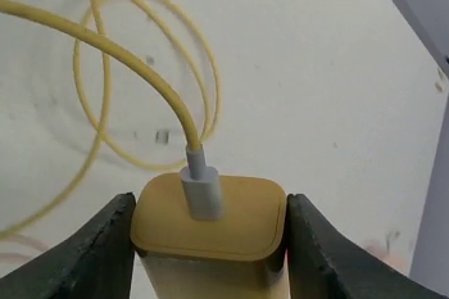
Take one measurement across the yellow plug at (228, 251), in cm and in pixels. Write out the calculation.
Real size ~ 3.9 cm
Edges: (136, 247), (284, 254)
Apparent size = sqrt((284 - 136)**2 + (254 - 247)**2) = 148 px
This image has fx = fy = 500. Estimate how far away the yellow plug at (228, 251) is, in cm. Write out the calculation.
Distance = focal length * real size / apparent size = 500 * 3.9 / 148 = 13.2 cm
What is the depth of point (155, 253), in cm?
13.1
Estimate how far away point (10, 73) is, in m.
0.25
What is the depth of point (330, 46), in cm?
47.3
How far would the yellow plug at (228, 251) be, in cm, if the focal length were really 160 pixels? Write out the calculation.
Distance = focal length * real size / apparent size = 160 * 3.9 / 148 = 4.2 cm
